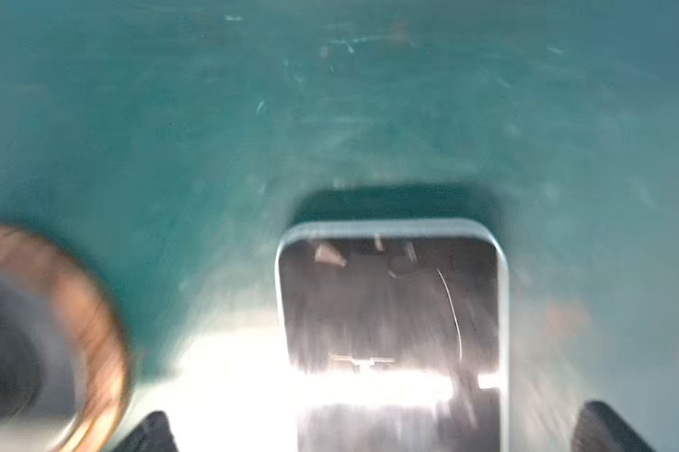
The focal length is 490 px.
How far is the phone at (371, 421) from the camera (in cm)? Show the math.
Actual span ≈ 7.0 cm
Edges: (296, 422), (506, 420)
Span in pixels = √((506 − 296)² + (422 − 420)²) = 210 px
Distance from the camera = focal length × actual span / span in pixels = 490 × 7.0 / 210 = 16.3 cm
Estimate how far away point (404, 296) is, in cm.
15.4
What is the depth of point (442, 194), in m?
0.154
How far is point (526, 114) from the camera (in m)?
0.146
